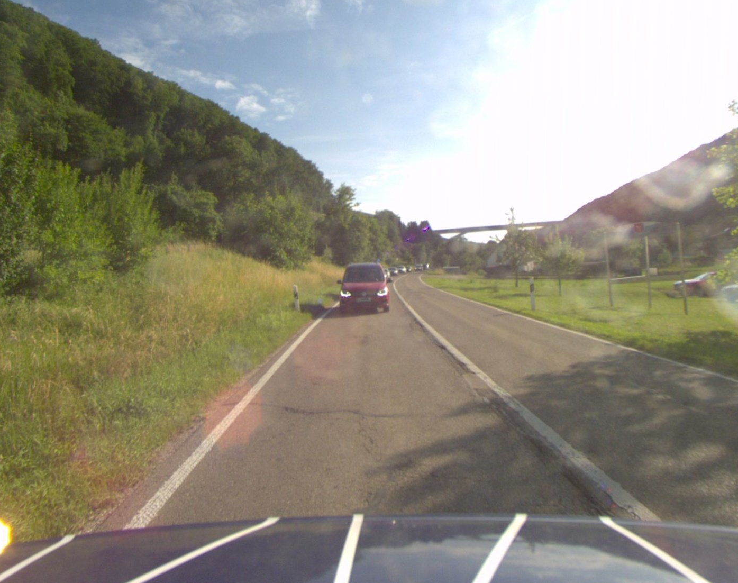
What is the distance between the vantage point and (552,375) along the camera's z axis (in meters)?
7.17

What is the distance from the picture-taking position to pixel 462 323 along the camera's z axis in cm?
1373

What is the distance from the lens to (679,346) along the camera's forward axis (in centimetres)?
1067

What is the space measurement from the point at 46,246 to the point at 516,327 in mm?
11265

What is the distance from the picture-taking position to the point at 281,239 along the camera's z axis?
3437 centimetres

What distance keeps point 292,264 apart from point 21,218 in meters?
27.7

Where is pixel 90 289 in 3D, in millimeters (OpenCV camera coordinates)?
(-7378, -52, 12532)

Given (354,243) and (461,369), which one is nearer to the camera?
(461,369)

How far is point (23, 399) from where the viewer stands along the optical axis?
5.30 meters

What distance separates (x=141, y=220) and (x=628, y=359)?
44.0 feet

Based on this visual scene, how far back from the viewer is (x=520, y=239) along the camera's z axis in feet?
131

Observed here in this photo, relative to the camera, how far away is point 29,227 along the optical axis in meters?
8.76

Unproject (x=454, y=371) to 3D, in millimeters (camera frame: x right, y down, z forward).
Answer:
(1333, 1252, 7693)

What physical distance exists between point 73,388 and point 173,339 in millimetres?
2905

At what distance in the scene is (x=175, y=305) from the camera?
12.8 metres

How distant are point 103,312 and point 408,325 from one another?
7802mm

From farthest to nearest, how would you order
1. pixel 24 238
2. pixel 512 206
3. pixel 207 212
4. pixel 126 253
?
pixel 207 212 > pixel 512 206 > pixel 126 253 > pixel 24 238

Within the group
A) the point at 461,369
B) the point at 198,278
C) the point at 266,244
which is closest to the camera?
the point at 461,369

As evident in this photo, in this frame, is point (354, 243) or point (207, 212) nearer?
point (207, 212)

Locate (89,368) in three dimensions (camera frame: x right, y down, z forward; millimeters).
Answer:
(-3971, 1090, 6766)

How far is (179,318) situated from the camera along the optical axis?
1076cm

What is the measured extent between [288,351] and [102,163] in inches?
3223

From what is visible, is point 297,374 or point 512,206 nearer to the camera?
point 297,374
